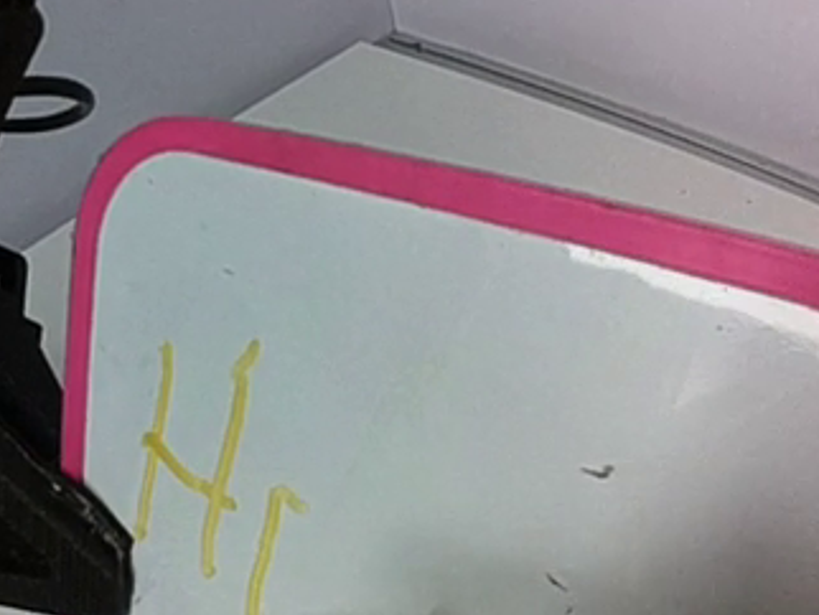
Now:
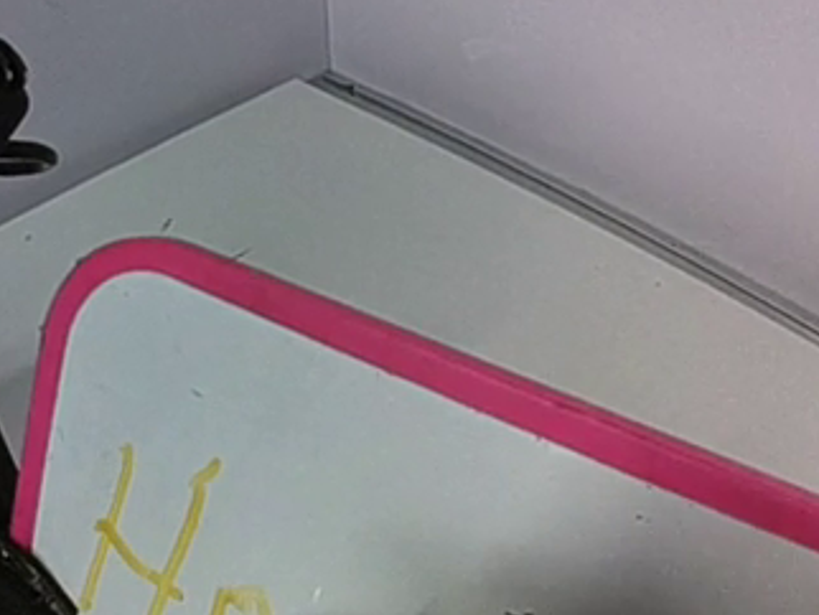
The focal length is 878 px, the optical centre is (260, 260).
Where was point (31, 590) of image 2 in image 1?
[84, 522]
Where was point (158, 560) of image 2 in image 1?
[208, 467]
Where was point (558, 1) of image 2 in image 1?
out of view
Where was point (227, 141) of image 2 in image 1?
[298, 109]
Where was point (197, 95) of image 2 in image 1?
[263, 68]
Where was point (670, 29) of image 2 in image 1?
out of view
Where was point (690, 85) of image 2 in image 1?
out of view
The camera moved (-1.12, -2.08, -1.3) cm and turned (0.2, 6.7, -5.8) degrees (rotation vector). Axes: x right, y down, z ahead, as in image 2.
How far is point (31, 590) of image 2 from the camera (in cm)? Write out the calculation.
Same point in image 1: (84, 522)
Lens distortion: too large to triangulate
Depth by eye ≈ 16.0 cm
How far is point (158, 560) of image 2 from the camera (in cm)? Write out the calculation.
Same point in image 1: (208, 467)
Lens distortion: too large to triangulate
Depth by eye ≈ 14.6 cm
